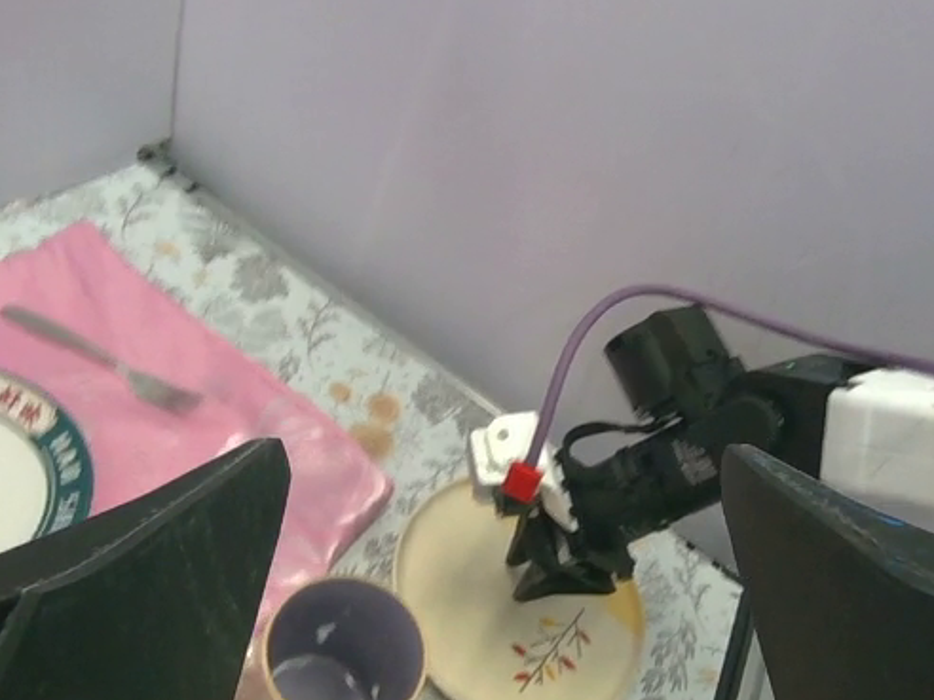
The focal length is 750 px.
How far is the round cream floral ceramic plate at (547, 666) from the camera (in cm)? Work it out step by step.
Real size ≈ 20.1 cm
Edge pixels: (397, 553), (625, 693)
Apparent size = √((625 - 397)² + (693 - 553)²) = 268 px
Depth = focal length × real size / apparent size = 750 × 20.1 / 268 = 56.3 cm
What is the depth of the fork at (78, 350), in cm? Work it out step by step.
Real size ≈ 15.9 cm
Edge pixels: (0, 312), (192, 407)
Apparent size = √((192 - 0)² + (407 - 312)²) = 214 px
Depth = focal length × real size / apparent size = 750 × 15.9 / 214 = 55.7 cm
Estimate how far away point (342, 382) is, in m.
0.647
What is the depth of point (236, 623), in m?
0.124
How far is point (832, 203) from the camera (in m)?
0.511
